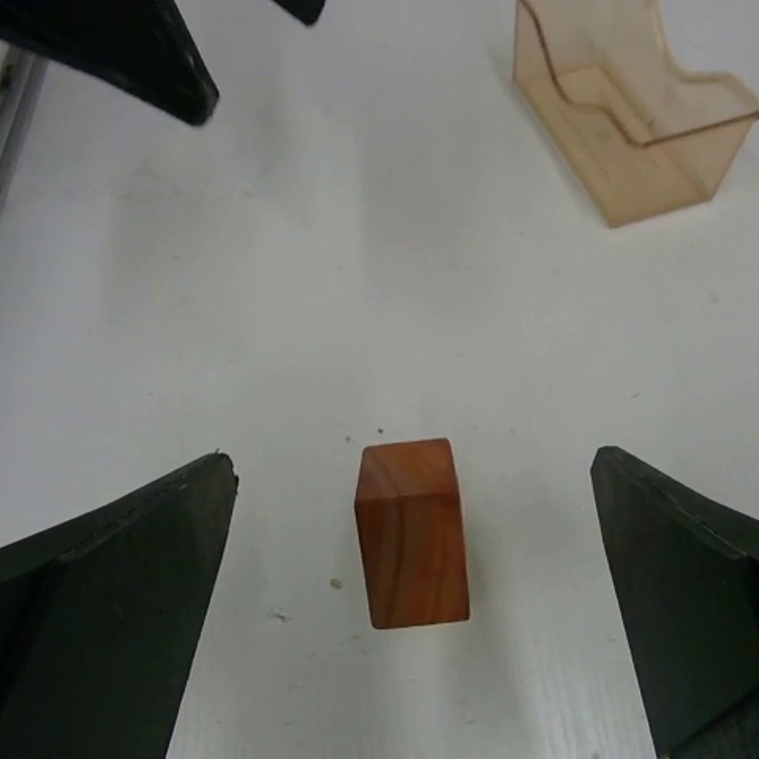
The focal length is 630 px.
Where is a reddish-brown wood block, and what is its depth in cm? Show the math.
Location: (408, 514)
Opposite edges: (400, 443), (420, 623)
Size in pixels = sqrt((420 - 400)**2 + (623 - 443)**2) = 181 px
Physical size ~ 5.6 cm
Depth = focal length * physical size / size in pixels = 630 * 5.6 / 181 = 19.5 cm
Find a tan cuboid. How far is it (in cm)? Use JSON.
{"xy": [615, 64], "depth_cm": 43.4}
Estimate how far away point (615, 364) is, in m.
0.329
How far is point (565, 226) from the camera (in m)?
0.376
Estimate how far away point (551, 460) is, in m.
0.304
